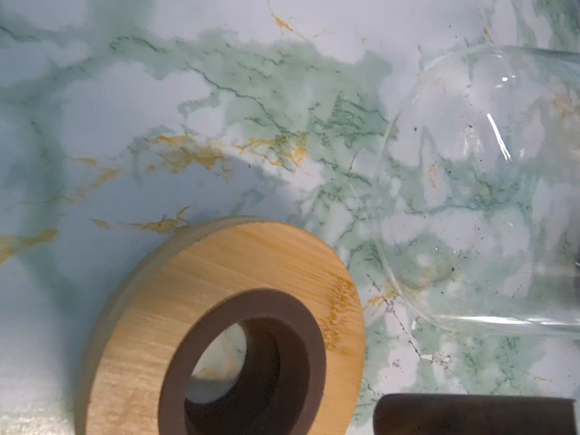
The camera is separated from the spot at pixel (52, 121) by 117 mm.
Along the camera's viewing axis, the spot at pixel (97, 147) is 125 mm out.
From the viewpoint of this photo, the spot at pixel (503, 250) is 271 mm away.
Seen from the camera, the spot at pixel (454, 253) lies at a depth of 241 mm.
The vector from the spot at pixel (454, 253) to the spot at pixel (120, 371) has a length of 182 mm.
In camera coordinates, the spot at pixel (388, 98) has a depth of 198 mm.
